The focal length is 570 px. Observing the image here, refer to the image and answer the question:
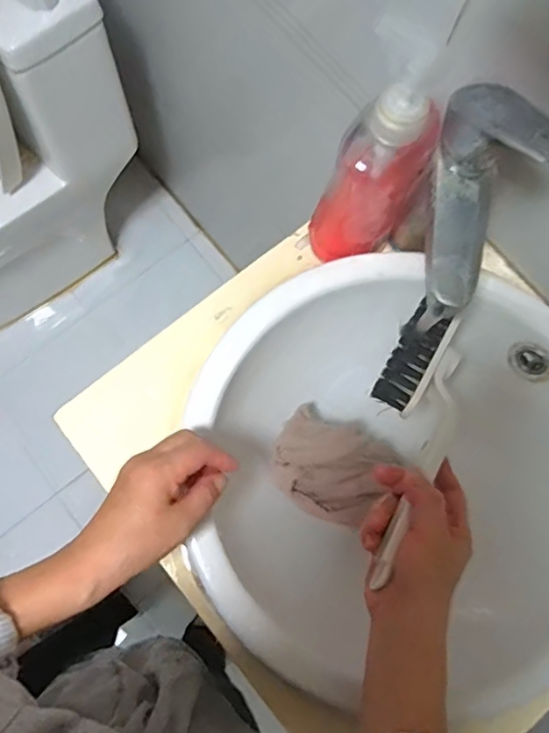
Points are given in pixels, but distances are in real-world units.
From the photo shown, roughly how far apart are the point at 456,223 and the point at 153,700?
41.5 centimetres

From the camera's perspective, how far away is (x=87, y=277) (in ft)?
4.58

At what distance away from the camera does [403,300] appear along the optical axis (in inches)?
21.44

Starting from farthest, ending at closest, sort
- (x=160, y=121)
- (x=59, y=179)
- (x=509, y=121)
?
(x=160, y=121), (x=59, y=179), (x=509, y=121)

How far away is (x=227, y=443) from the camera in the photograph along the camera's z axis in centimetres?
52.5

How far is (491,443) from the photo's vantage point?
0.54m

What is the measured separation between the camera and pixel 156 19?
3.903 feet

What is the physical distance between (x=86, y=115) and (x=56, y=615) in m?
0.83

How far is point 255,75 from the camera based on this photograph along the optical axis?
1.29 metres

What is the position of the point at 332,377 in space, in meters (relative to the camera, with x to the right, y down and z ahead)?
(0.059, 0.012, 0.586)

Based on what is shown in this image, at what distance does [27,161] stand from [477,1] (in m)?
0.82

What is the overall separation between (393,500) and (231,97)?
3.788 ft

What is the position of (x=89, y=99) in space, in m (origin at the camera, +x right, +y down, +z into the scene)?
(-0.298, -0.428, 0.909)

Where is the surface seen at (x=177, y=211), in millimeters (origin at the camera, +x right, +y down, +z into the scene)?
(-244, -388, 1422)

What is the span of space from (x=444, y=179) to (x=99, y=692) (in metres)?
0.45

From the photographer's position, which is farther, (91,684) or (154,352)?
(154,352)

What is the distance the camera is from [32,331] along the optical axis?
138.8 cm

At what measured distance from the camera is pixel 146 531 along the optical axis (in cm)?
37.2

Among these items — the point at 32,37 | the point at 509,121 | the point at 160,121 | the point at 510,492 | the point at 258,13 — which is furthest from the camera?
the point at 160,121

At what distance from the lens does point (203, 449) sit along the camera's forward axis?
0.41m

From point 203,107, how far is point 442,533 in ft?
4.00

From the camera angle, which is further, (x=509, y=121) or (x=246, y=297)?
(x=246, y=297)
